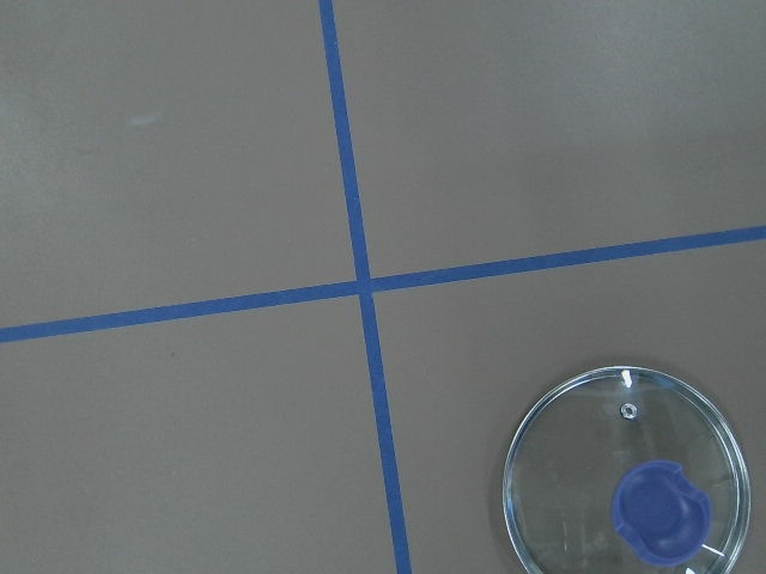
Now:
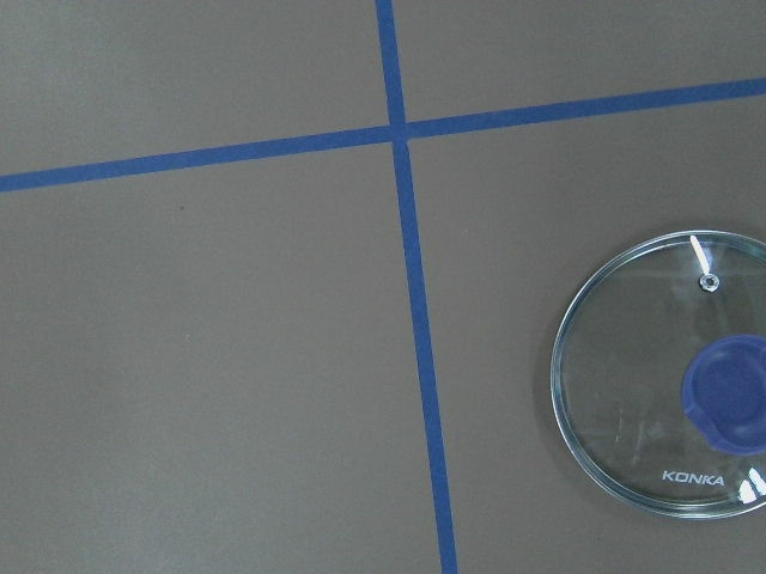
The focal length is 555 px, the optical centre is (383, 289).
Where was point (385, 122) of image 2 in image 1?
[353, 278]
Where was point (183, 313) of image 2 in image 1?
[171, 450]
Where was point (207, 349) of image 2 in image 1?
[193, 484]
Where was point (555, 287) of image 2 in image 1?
[503, 417]
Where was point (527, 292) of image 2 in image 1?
[479, 422]
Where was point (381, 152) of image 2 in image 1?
[349, 303]
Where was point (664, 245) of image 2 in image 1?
[591, 379]
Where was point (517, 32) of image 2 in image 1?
[460, 205]
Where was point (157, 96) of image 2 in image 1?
[154, 257]
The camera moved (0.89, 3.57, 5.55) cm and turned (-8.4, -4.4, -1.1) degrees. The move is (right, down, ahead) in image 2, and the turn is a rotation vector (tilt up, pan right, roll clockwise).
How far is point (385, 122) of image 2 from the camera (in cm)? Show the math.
Match in image 1: (353, 278)
Lens distortion: small
Without the rotation = (353, 278) rotated by (8.4, 4.4, 1.1) degrees = (397, 196)
Shift in y = 196 − 122 = 74 px
Pixels from centre = 196 − 289 = -93 px
Depth = (focal length × move down − pixels from centre × move ahead) / shift = (555 × 3.57 − (-93) × 5.55) / 74 = (1981.35 − (-516.15)) / 74 = 2497.5 / 74 = 33.8 cm
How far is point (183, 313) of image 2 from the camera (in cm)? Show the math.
Match in image 1: (171, 450)
Lens distortion: small
Without the rotation = (171, 450) rotated by (8.4, 4.4, 1.1) degrees = (222, 358)
Shift in y = 358 − 313 = 45 px
Pixels from centre = 358 − 289 = 69 px
Depth = (focal length × move down − pixels from centre × move ahead) / shift = (555 × 3.57 − 69 × 5.55) / 45 = (1981.35 − 382.95) / 45 = 1598.4 / 45 = 35.5 cm
